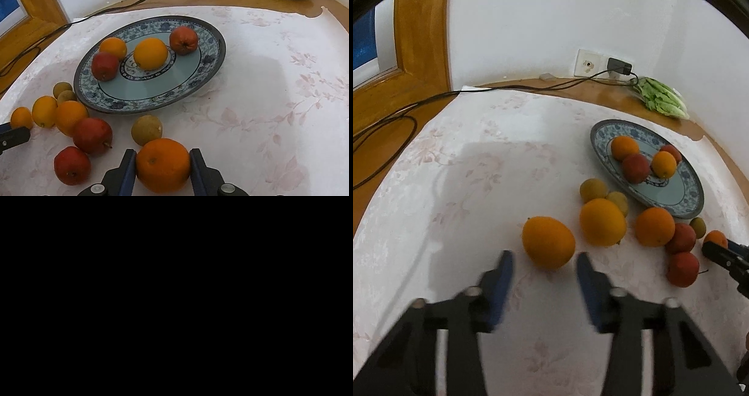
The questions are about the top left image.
**Question:** I'd like to know the width of the orange at column 163, row 164. Measure in cm.
**Answer:** 3.3

